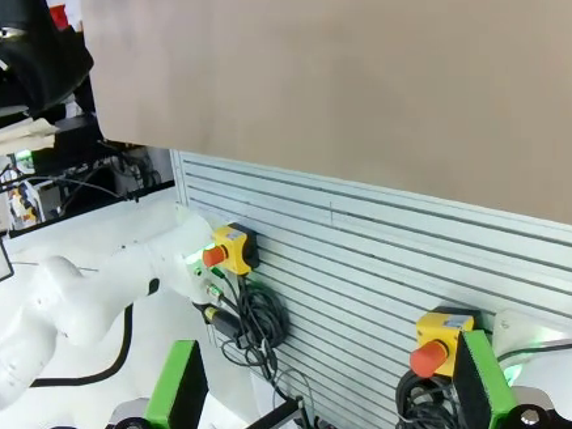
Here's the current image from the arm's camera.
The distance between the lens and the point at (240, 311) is 40.2 inches.
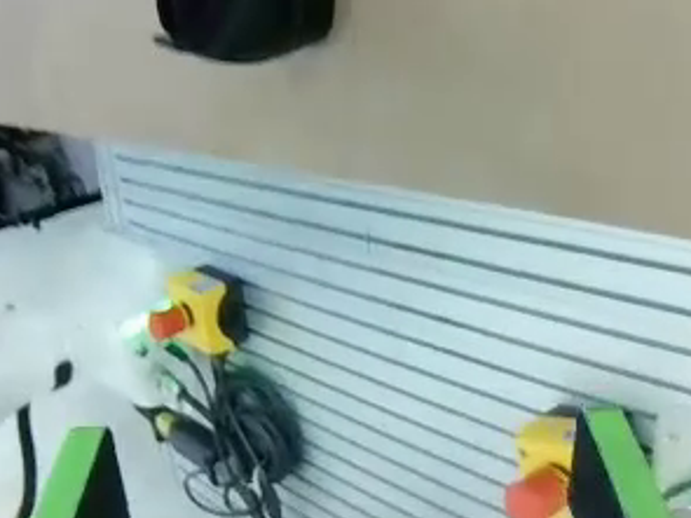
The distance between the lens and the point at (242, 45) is 18.4 inches.
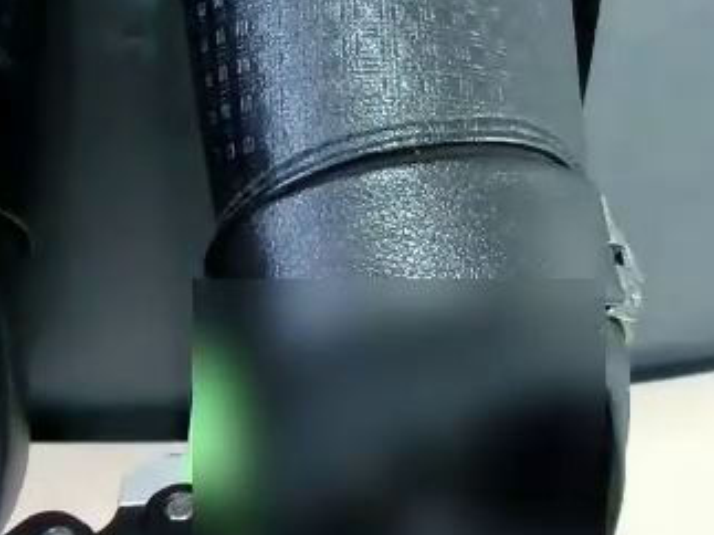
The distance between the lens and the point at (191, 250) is 8.7 inches.
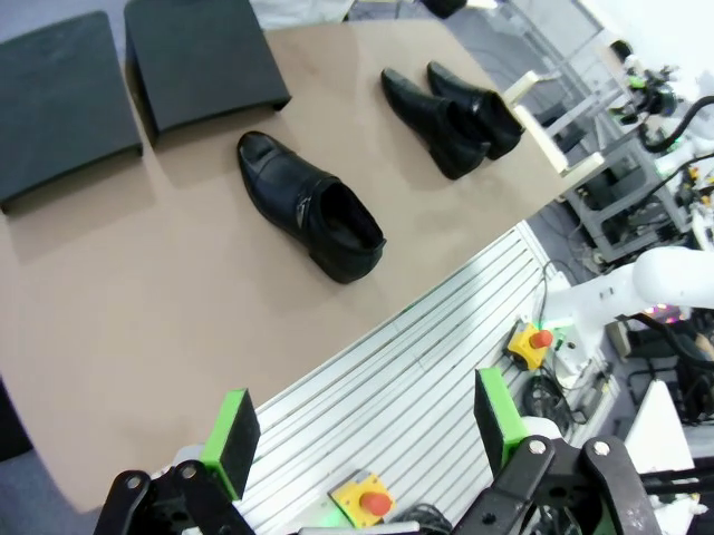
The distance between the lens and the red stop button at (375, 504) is 21.0 inches.
